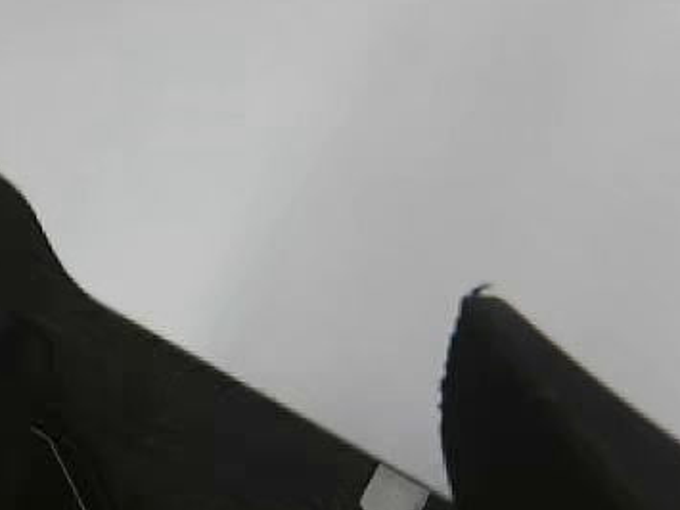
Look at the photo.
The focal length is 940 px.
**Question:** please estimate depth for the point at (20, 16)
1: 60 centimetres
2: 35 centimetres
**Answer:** 2

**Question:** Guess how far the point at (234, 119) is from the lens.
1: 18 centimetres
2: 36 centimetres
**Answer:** 2

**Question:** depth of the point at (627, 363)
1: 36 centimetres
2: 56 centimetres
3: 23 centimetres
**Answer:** 1

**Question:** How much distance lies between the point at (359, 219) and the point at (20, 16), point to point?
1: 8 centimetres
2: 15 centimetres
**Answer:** 2

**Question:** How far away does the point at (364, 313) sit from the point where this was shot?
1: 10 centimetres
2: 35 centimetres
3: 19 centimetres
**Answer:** 2

